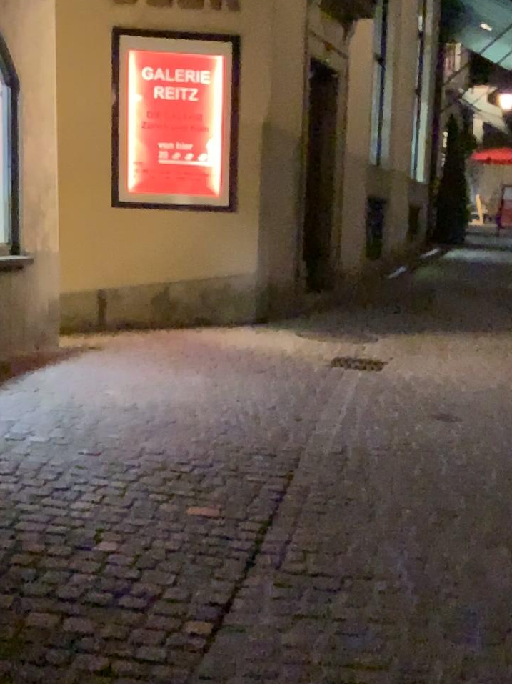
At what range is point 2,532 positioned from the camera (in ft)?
12.6

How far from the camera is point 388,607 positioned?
3.40 meters

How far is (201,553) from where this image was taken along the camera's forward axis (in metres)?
3.79

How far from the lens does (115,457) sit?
4.88 m

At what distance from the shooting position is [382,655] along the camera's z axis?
10.0 ft
